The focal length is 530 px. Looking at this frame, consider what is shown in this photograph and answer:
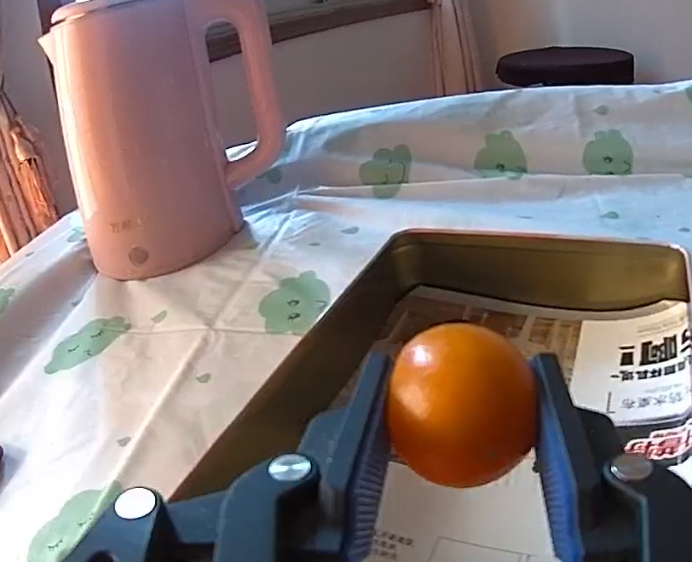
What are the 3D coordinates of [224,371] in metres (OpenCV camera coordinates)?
(-0.066, 0.048, 0.271)

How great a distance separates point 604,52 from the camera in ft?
6.131

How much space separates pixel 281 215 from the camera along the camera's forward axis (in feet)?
1.437

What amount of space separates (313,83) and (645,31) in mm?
1620

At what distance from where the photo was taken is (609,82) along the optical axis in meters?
1.759

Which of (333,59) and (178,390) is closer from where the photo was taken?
(178,390)

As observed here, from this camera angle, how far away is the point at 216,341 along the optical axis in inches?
11.61

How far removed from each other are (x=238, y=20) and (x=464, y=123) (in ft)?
0.689

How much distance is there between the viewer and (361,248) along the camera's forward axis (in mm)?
361

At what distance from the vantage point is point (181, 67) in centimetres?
35.4

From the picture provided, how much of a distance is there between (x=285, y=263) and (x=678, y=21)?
2440 mm

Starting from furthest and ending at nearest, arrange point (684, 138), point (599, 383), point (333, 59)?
point (333, 59) > point (684, 138) > point (599, 383)

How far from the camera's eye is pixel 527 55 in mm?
2048

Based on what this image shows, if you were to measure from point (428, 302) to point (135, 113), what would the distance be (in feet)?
0.820

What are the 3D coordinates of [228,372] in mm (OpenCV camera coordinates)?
(-63, 48, 270)

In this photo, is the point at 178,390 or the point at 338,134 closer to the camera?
the point at 178,390

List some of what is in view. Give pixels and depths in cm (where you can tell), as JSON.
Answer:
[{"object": "orange", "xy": [462, 403], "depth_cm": 9.5}, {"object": "tin", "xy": [681, 265]}, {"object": "cloud-print clothed table", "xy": [527, 200], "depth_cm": 37.1}, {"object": "pink kettle", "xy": [162, 124], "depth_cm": 36.0}]

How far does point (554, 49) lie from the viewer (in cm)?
206.3
